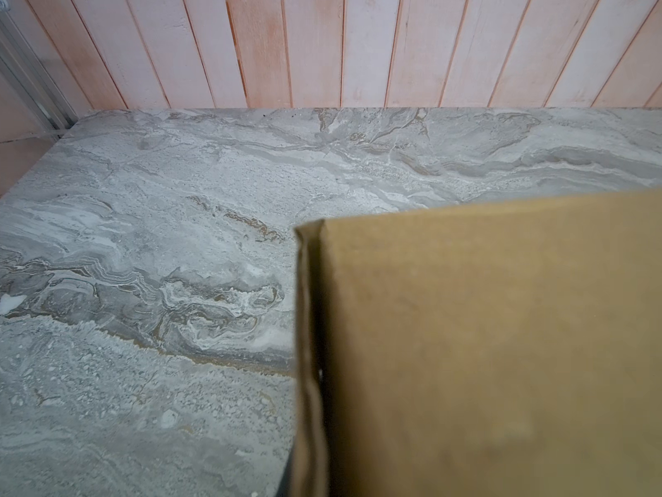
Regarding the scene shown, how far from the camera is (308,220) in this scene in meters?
0.276

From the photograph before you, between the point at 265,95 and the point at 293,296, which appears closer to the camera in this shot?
the point at 293,296

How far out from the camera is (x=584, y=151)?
34.1 centimetres

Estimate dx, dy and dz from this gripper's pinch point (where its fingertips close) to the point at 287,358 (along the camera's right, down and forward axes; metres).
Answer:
(-0.028, 0.020, 0.104)

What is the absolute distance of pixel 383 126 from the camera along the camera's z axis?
0.376 m

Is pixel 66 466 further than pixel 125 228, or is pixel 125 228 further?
pixel 125 228

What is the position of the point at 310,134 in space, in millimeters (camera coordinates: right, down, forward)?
(-28, -138, 366)

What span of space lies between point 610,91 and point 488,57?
182mm

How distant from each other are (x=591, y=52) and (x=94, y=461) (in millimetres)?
618

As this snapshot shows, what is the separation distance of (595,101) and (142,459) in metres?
0.622

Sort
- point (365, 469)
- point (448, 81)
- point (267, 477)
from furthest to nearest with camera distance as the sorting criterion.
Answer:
point (448, 81), point (267, 477), point (365, 469)

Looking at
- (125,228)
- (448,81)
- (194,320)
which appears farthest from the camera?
(448,81)

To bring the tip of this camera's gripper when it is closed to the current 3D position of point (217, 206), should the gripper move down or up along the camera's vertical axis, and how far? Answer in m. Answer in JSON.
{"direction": "up", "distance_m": 0.094}

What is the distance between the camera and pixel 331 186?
30.6 centimetres

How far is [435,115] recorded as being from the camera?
39.0 cm

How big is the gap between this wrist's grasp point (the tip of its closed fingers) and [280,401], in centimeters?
10.2

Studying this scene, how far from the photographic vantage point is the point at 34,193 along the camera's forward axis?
30.5cm

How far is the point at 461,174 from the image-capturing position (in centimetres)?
31.7

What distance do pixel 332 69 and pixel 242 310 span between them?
324 millimetres

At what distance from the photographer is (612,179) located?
12.26 inches

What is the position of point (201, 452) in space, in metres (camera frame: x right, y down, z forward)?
(-0.079, 0.116, 0.164)

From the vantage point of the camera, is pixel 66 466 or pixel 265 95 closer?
pixel 66 466

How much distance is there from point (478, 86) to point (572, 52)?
107 mm

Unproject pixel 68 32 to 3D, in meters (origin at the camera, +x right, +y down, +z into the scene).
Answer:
(-0.338, -0.260, 0.355)

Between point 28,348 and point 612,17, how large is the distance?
2.148 ft

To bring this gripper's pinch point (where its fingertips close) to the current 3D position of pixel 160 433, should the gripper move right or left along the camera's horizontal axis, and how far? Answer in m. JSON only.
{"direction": "left", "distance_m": 0.104}

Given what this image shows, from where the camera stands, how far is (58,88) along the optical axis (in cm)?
40.0
